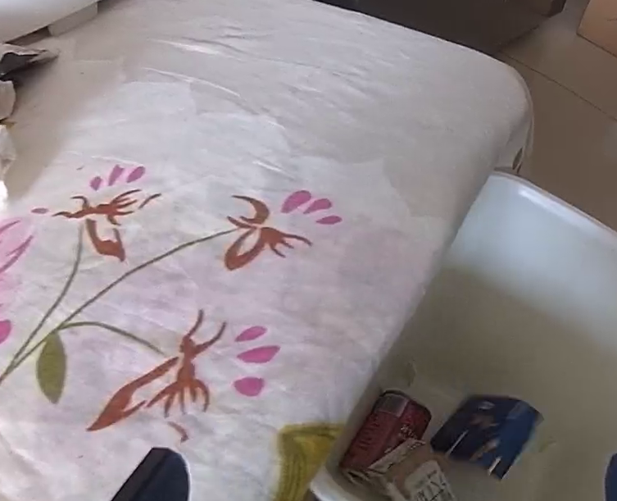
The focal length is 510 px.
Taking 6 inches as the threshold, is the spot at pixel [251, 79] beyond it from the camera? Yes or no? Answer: yes
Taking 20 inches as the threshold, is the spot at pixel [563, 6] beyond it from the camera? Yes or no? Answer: yes
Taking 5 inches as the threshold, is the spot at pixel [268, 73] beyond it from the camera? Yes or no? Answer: yes
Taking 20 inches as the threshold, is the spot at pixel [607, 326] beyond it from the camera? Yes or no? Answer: no
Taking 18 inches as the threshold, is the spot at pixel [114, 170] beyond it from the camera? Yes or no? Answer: no
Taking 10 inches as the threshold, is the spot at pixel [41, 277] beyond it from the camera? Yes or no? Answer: no
